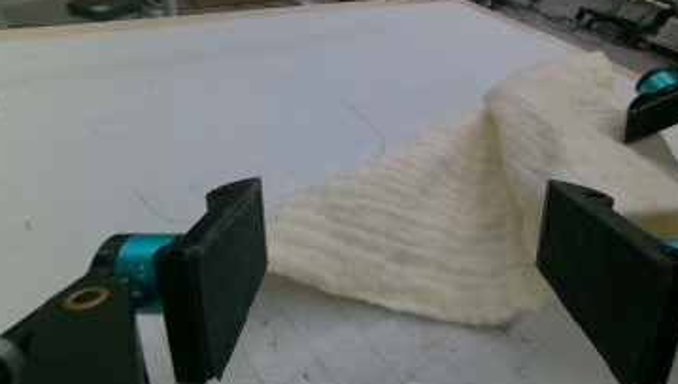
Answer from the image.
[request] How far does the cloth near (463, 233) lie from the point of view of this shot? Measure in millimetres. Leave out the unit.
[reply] 190
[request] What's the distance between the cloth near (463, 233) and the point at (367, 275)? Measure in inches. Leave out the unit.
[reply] 2.1
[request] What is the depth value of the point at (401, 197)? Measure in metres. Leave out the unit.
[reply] 0.191
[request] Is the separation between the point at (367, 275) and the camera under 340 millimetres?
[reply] Yep.
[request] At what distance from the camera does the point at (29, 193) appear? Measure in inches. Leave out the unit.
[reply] 7.4
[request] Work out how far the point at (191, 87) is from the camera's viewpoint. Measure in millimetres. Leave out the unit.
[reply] 276
